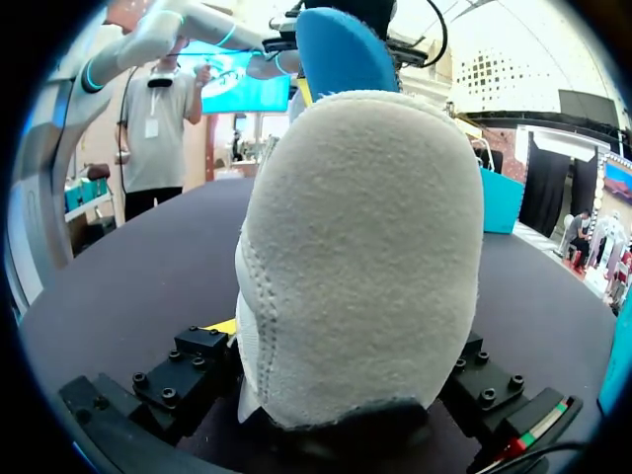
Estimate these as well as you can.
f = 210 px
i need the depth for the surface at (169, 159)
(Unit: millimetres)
Somewhere near 728 mm.

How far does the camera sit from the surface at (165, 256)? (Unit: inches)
Somewhere near 7.8 in.

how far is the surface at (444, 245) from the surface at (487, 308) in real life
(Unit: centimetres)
They're about 18.0 cm apart.

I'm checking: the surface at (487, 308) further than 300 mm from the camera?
No

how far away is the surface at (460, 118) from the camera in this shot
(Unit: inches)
The camera is 186.6 in from the surface at (460, 118).

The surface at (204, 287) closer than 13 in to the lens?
Yes

